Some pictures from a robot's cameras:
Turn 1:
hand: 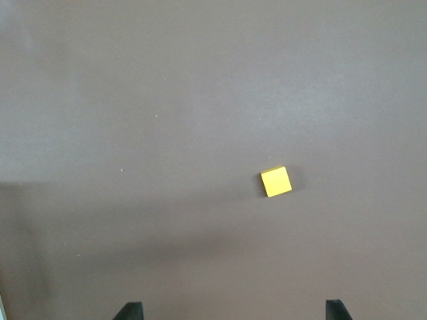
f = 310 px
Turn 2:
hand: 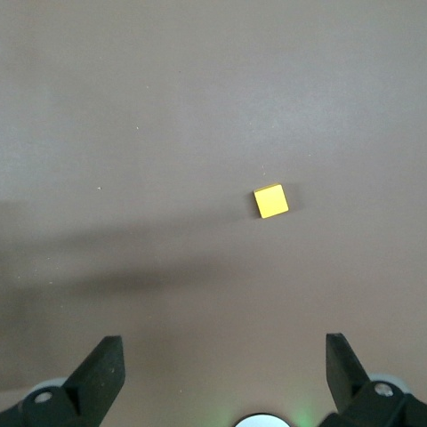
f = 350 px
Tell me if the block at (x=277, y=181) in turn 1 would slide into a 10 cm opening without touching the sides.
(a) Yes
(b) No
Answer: (a)
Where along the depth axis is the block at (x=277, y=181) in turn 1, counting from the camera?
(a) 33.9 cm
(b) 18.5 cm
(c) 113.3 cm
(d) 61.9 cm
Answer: (d)
